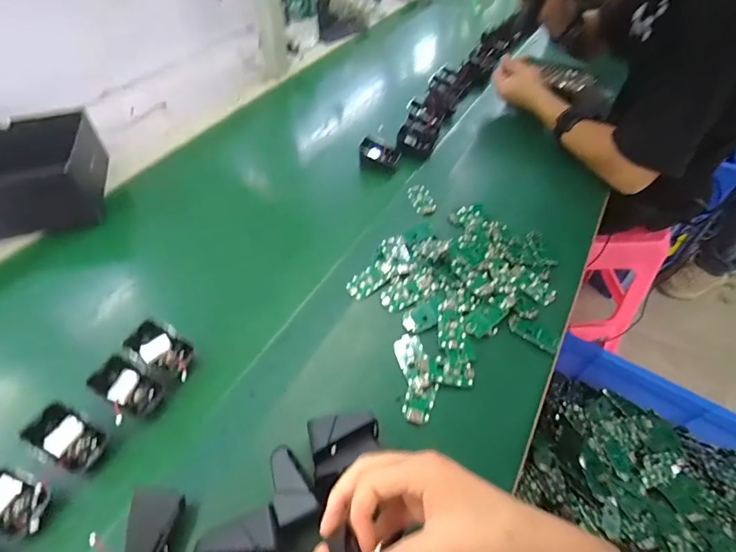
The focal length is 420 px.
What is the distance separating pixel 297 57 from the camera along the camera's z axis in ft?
3.337

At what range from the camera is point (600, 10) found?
849 mm

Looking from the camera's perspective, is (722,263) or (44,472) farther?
(722,263)

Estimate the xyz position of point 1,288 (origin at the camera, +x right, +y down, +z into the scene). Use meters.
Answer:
(-0.468, 0.015, 0.533)

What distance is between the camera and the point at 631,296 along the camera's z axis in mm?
1173

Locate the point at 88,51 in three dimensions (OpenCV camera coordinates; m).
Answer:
(-0.591, -0.475, 0.884)

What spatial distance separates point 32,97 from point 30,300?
0.562 m

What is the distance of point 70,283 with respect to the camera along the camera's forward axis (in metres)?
0.588

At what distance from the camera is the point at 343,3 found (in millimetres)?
1163

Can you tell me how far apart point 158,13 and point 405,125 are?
24.74 inches

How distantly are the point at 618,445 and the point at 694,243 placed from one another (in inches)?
38.99

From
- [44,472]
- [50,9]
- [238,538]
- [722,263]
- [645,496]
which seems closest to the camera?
[238,538]

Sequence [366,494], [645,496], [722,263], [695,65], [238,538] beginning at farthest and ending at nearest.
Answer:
1. [722,263]
2. [645,496]
3. [695,65]
4. [238,538]
5. [366,494]

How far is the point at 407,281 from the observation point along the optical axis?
54.2cm

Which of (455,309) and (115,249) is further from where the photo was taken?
(115,249)

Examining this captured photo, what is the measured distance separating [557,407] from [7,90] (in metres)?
1.248

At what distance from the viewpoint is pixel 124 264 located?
0.638m

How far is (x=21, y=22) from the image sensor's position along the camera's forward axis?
2.696 feet

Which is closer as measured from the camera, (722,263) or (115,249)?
(115,249)

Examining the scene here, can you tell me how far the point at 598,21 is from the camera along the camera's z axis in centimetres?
86.4

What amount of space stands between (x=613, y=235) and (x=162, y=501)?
3.789ft

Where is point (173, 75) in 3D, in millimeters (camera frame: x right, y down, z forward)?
(-442, -456, 951)

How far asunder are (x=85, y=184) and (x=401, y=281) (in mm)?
451
